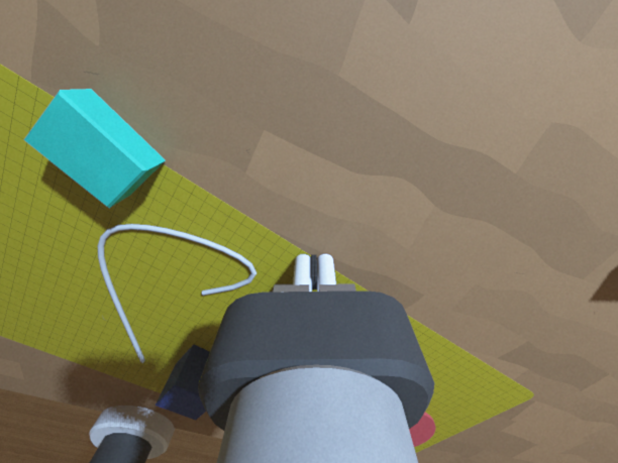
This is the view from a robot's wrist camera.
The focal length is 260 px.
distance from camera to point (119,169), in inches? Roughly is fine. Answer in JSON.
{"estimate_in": 6}
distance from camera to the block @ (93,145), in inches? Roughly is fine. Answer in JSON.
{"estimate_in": 6}
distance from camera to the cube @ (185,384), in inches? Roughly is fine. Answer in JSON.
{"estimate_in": 9}
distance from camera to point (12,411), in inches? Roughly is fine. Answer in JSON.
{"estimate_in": 71}
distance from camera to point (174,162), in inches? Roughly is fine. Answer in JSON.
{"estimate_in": 7}
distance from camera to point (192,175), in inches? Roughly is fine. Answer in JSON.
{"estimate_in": 7}
